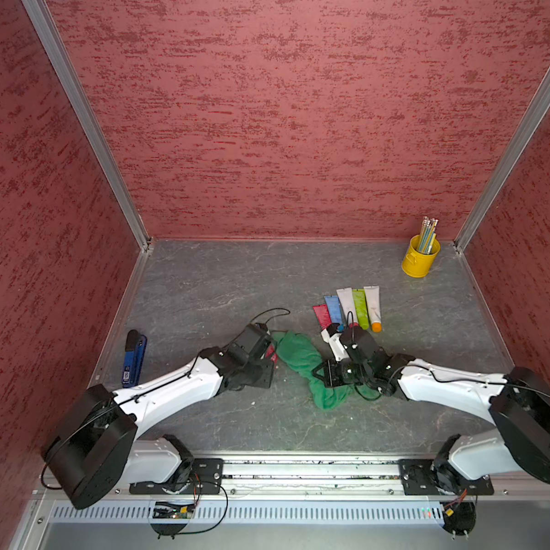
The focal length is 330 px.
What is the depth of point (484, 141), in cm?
96.6
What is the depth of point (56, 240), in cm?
80.0
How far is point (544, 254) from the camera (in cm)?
87.3
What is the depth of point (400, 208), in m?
1.15
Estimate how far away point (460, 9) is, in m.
0.72
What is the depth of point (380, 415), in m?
0.85
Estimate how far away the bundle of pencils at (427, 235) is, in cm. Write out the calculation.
True size: about 11.2 cm
Endpoints: (423, 252), (431, 218)
Size in the image = sqrt((431 - 423)^2 + (252 - 218)^2) = 35 px
Distance from the camera = focal length * true size / size in the image = 330 * 11.2 / 35 = 105.6 cm
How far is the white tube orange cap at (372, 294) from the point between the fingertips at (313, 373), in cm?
35.6
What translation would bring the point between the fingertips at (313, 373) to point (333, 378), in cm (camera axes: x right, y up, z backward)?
4.1, 1.8, 9.4
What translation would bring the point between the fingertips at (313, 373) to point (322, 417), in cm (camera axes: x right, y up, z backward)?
2.3, -10.3, 2.3
